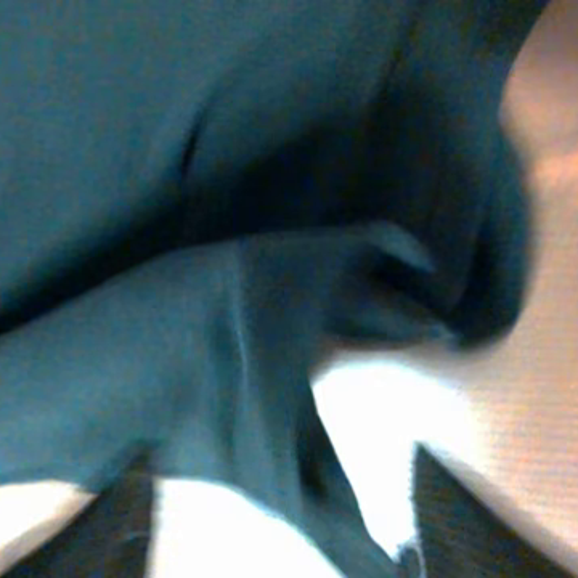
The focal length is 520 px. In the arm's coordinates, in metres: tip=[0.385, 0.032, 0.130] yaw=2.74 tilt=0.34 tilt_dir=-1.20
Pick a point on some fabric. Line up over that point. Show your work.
Fabric: pixel (114, 193)
Where the gripper would land: (357, 310)
Gap right in the image ≈ -0.113 m
Gap up in the image ≈ 0.050 m
Image right, in the arm's axes = (cos(yaw), sin(yaw)) = (cos(2.74), sin(2.74)) = (-0.920, 0.391)
Image up, in the arm's axes = (-sin(yaw), cos(yaw)) = (-0.391, -0.920)
Move = gap right · image right + gap up · image up = -0.113 · (-0.920, 0.391) + 0.050 · (-0.391, -0.920) = (0.084, -0.090) m
Goal = tip + move = (0.385, 0.032) + (0.084, -0.090) = (0.469, -0.058) m
Distance to move = √(0.084² + (-0.090)²) = 0.123 m
Lined up before moving (within 0.02 m)? 0.123 ≥ 0.02, so no
